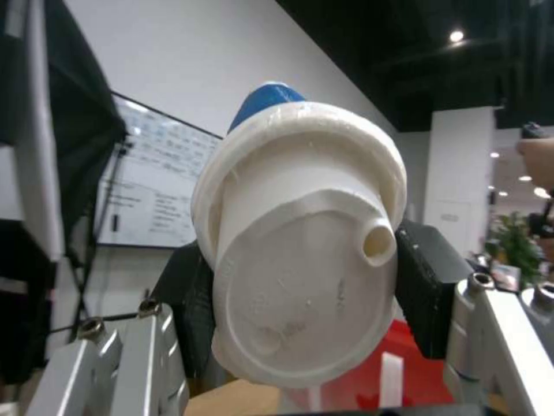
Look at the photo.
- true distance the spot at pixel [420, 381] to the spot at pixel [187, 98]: 8.9 ft
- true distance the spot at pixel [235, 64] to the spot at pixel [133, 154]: 4.0 ft
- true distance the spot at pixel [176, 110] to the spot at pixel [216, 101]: 1.3 ft
